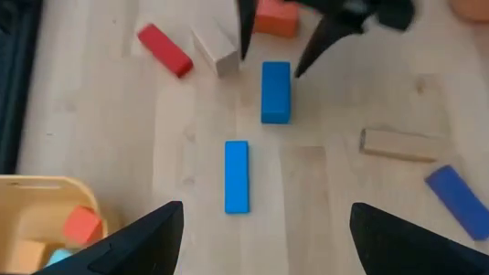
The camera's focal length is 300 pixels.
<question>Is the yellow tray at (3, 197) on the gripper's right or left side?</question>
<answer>left</answer>
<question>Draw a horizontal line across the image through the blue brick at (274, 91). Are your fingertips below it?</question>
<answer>yes</answer>
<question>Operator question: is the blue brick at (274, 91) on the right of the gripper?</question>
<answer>yes</answer>
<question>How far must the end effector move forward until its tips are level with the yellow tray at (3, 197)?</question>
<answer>15.7 centimetres</answer>
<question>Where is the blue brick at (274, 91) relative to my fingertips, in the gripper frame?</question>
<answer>2.1 centimetres right, 2.5 centimetres up and 21.5 centimetres forward</answer>
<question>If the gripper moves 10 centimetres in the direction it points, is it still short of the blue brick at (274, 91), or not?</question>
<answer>yes</answer>
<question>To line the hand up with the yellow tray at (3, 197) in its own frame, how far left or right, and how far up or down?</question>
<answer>24.1 centimetres left and 6.8 centimetres down</answer>
